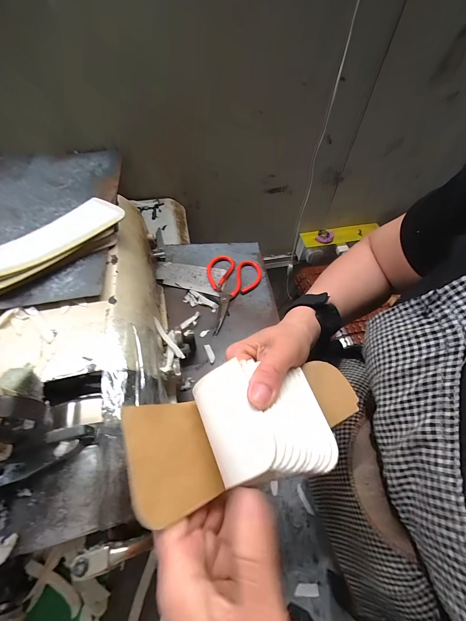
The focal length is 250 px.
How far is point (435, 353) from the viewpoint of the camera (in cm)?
16.3

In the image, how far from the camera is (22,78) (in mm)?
430

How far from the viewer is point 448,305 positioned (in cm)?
16.6

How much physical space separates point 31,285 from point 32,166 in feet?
1.128

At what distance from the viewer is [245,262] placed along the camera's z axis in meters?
0.532

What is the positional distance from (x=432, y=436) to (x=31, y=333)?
366 millimetres

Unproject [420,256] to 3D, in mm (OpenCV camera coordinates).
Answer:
(179, -51, 243)

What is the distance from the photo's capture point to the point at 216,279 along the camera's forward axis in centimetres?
50.8

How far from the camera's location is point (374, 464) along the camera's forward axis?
0.226m

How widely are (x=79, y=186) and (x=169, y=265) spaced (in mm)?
204

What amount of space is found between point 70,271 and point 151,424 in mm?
238

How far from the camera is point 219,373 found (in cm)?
19.5

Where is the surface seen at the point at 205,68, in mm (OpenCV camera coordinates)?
(-37, -324, 341)

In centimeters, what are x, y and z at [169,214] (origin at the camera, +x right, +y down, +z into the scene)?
(-15.1, -23.0, 61.1)

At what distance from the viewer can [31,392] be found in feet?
0.724

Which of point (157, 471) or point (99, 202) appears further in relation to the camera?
point (99, 202)

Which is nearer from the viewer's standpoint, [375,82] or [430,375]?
[430,375]

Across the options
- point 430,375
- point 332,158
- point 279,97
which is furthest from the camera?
point 332,158

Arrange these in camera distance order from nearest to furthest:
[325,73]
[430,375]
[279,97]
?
[430,375] < [325,73] < [279,97]

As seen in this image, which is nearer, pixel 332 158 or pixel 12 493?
pixel 12 493

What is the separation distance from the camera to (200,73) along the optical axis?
35.6 cm

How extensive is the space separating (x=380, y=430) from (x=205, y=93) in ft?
1.655

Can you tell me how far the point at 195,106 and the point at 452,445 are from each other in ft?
1.832
